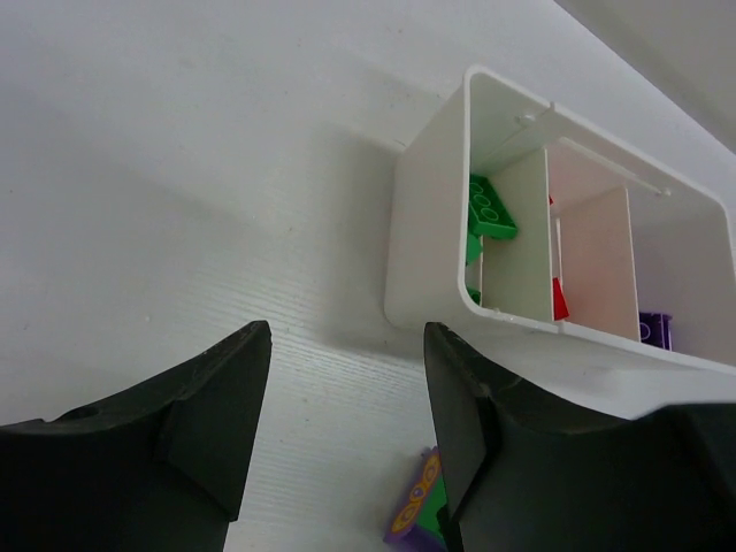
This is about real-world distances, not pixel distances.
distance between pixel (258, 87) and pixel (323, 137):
5.0 centimeters
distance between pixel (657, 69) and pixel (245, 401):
65.5 centimeters
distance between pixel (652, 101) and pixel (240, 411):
62.2 centimeters
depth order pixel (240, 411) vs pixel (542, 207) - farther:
pixel (542, 207)
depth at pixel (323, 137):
29.8 centimeters
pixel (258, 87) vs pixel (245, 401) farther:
pixel (258, 87)
